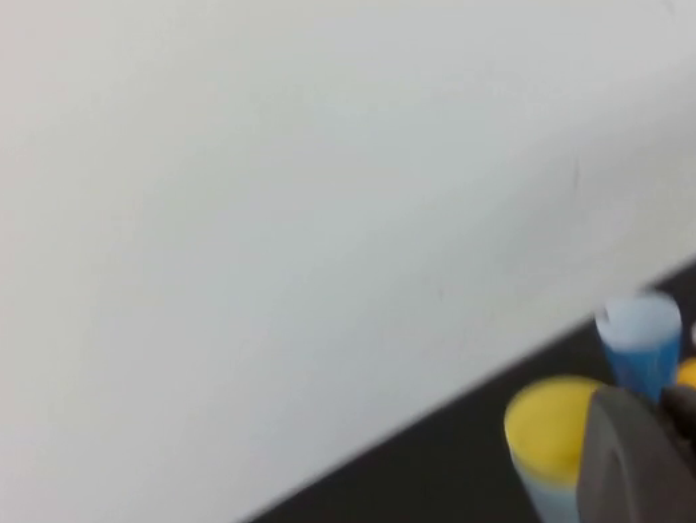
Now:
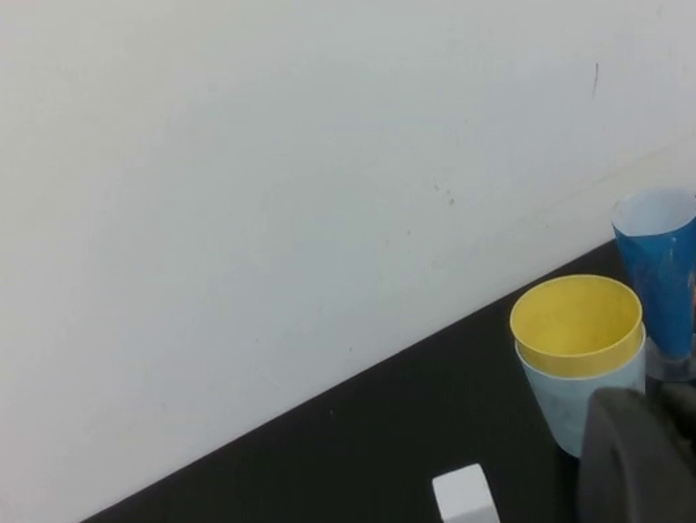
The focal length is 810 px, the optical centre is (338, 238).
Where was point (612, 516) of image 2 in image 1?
on the gripper
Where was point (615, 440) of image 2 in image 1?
on the gripper
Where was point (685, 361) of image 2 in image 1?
hidden
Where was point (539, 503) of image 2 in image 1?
out of view
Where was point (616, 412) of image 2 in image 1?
on the gripper
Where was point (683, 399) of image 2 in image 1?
on the gripper
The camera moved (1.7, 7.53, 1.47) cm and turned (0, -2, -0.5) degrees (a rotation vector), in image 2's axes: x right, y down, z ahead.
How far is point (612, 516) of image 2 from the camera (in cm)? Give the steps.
Match in image 1: it moves with the camera, so can't triangulate
Depth by eye ≈ 10.0 cm
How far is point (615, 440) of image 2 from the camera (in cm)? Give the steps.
Match in image 1: it moves with the camera, so can't triangulate
Depth by eye ≈ 9.8 cm
